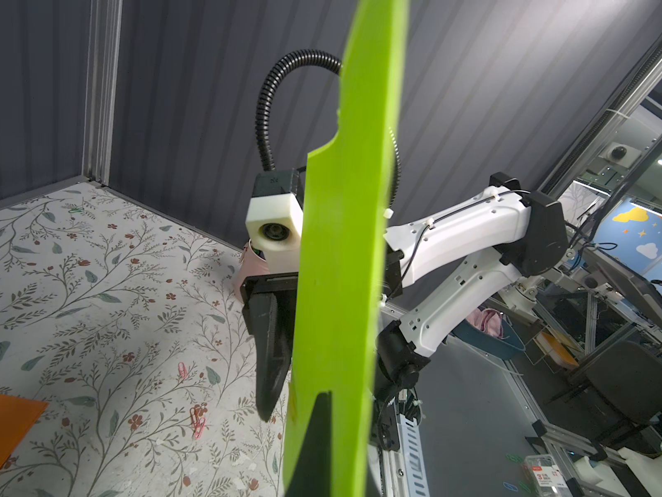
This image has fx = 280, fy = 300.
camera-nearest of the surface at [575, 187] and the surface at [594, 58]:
the surface at [594, 58]
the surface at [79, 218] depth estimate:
55 cm
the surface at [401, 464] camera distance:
46 cm
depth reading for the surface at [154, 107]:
64 cm
